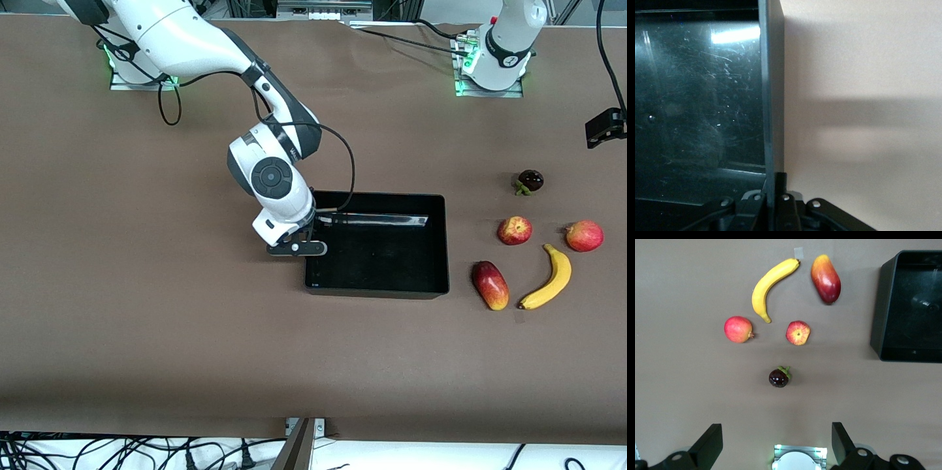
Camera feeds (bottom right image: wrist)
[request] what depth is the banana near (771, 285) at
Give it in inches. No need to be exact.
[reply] 20
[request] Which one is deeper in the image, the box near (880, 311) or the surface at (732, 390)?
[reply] surface at (732, 390)
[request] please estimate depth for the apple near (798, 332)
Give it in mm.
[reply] 502
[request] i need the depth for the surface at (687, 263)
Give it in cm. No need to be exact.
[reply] 53
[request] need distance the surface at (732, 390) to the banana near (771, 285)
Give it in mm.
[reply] 368
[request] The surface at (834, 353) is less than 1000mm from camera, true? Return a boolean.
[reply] True
